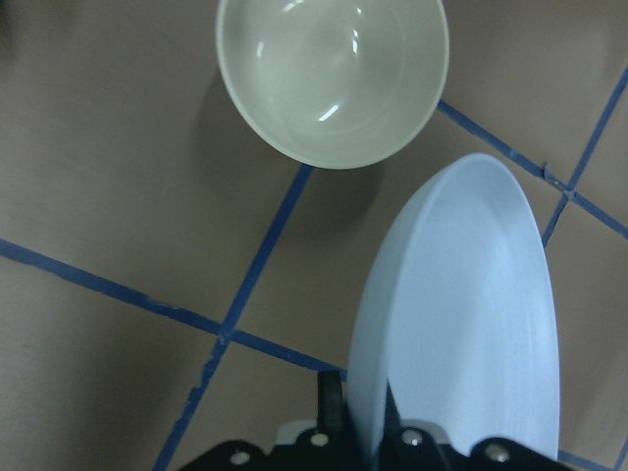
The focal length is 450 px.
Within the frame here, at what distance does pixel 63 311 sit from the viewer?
0.307 meters

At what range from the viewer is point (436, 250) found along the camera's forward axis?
0.681 feet

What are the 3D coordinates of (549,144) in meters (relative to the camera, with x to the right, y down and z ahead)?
(0.216, -0.086, 0.421)

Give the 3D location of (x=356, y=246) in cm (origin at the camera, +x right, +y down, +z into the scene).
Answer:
(3.3, 0.8, 37.1)

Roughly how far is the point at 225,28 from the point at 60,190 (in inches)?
5.91

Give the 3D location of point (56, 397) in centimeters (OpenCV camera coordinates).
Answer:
(-17.9, 11.1, 31.2)

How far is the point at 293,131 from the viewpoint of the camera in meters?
0.323

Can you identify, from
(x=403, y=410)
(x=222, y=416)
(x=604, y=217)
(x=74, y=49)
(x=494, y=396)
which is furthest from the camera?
(x=604, y=217)

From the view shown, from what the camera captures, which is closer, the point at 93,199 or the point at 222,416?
the point at 93,199

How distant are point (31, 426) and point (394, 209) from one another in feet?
1.012

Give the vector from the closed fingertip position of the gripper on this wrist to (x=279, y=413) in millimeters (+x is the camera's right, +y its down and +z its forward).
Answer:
(-43, 85, 208)

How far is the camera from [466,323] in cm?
22.1

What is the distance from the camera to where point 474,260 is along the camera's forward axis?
0.225 metres

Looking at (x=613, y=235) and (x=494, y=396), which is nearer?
(x=494, y=396)

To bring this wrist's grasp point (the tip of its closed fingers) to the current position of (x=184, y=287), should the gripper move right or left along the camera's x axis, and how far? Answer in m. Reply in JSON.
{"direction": "left", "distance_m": 0.108}

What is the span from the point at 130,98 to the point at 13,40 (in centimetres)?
7.3

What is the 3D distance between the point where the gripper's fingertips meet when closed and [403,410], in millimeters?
35

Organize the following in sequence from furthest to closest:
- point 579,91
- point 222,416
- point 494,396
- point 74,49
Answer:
point 579,91 > point 222,416 > point 74,49 > point 494,396

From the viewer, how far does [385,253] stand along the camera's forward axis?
0.160 metres

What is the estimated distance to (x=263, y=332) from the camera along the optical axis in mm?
355

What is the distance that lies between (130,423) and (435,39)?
342mm

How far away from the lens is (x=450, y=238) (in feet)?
0.699

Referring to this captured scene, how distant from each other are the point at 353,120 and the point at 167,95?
0.131m

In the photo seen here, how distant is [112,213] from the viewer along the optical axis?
1.013ft

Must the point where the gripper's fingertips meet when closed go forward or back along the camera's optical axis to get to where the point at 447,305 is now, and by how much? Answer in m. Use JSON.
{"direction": "forward", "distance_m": 0.052}

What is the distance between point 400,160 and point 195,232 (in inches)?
6.81

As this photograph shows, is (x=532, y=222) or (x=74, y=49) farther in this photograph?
(x=74, y=49)
